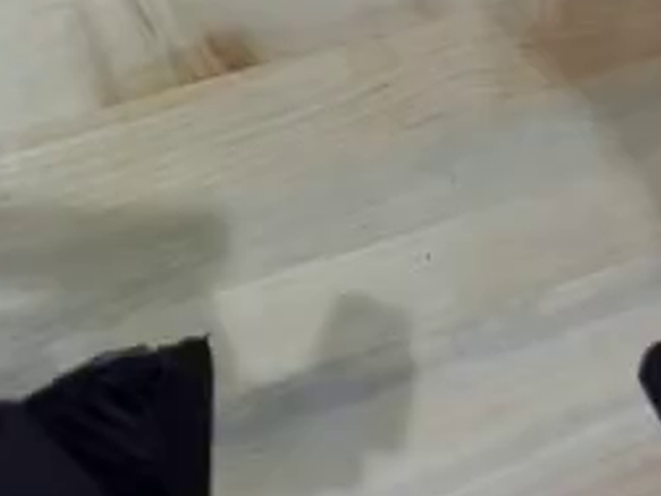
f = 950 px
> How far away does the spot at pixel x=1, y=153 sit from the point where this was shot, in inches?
approx. 15.5 inches
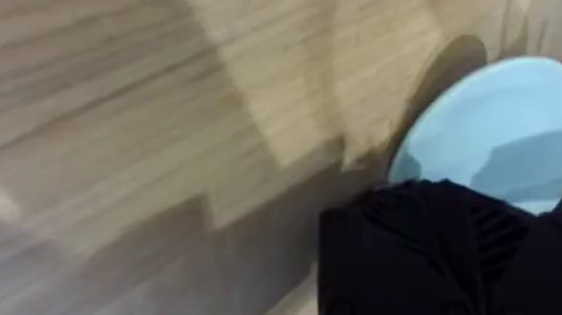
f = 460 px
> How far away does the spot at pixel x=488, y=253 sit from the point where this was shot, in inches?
approx. 5.8 inches
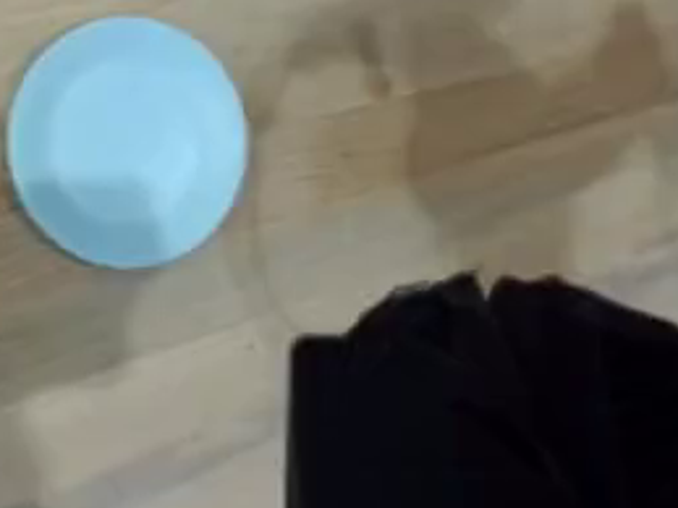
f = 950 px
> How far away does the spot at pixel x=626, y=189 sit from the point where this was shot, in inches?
approx. 24.3 inches
